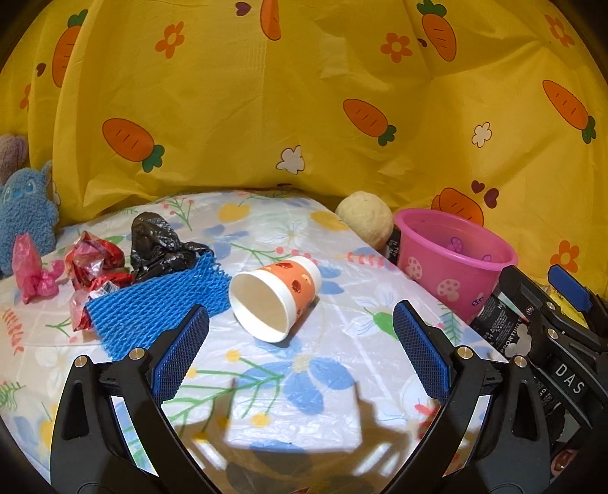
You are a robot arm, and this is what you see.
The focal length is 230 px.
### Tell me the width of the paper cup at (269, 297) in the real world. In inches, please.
2.5 in

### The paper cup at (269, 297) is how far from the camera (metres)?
0.199 m

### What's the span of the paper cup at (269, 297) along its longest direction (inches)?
3.7 in

